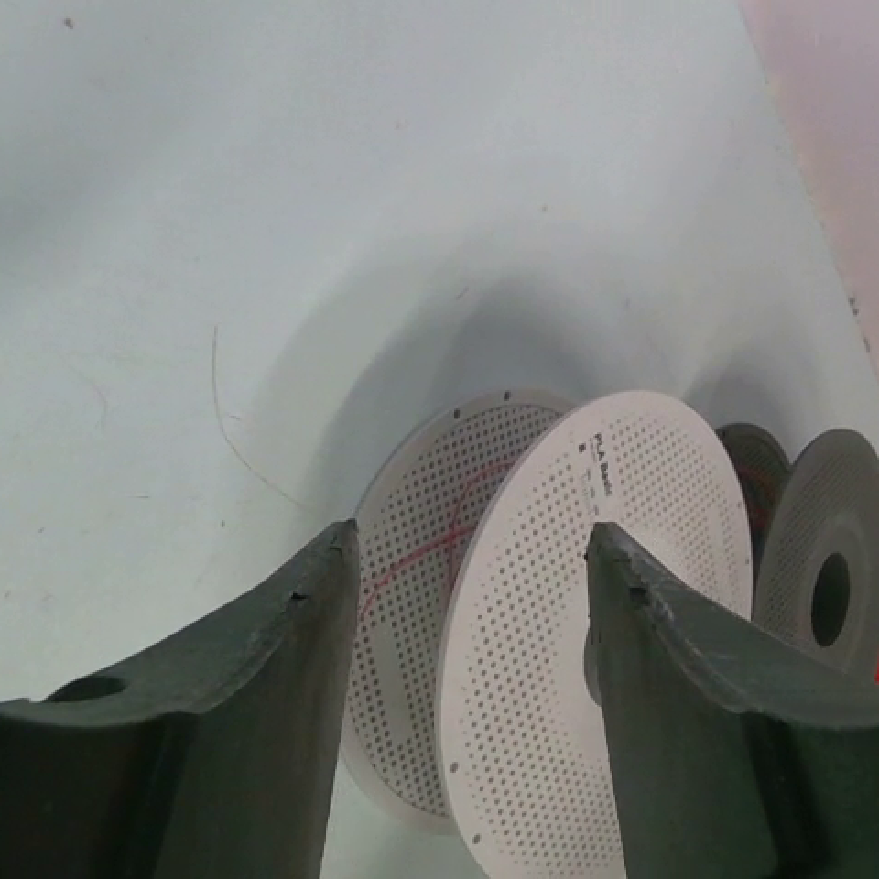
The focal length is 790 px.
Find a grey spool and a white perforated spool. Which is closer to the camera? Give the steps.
Grey spool: at (824, 572), depth ≈ 46.7 cm
White perforated spool: at (442, 475), depth ≈ 32.3 cm
Comparison: 32.3 < 46.7
Closer to the camera: white perforated spool
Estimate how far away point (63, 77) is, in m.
0.216
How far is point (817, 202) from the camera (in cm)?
55.7
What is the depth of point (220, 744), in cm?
6.8
